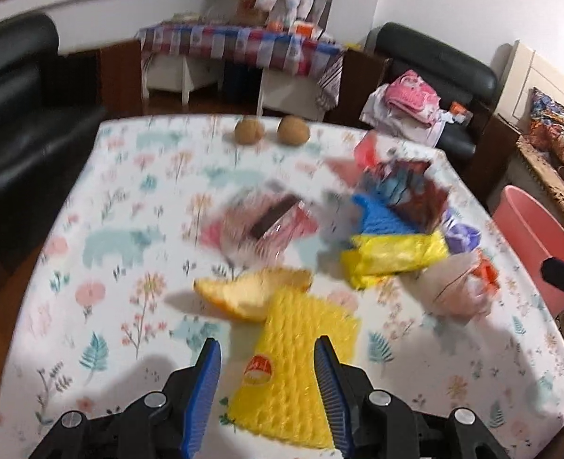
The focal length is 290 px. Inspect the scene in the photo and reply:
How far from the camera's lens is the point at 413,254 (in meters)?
0.204

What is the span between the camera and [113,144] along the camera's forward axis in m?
0.288

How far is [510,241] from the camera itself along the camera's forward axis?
0.304m

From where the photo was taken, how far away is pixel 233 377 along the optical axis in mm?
141

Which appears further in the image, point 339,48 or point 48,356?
point 339,48

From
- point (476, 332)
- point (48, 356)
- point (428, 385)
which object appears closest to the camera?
point (48, 356)

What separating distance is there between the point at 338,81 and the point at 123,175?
1.250m

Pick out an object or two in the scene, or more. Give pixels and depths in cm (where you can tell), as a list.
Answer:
- black armchair (4,141)
- yellow foam fruit net (298,372)
- yellow bag (394,254): 20.0 cm
- clear wrapper (258,225)
- orange peel (248,289): 17.0 cm
- blue foam net (375,216)

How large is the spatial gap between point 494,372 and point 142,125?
0.450m

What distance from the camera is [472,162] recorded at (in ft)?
3.790

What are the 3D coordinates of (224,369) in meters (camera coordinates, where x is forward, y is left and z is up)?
(0.143, 0.031, -0.076)

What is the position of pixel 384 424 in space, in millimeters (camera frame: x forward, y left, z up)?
(60, -28, -50)

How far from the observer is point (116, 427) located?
0.058 metres

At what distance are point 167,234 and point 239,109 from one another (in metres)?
1.666

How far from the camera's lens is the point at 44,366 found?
11.3cm

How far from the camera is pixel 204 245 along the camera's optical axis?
0.208 m

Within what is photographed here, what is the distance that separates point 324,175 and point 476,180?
4.211ft

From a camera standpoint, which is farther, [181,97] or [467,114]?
[181,97]
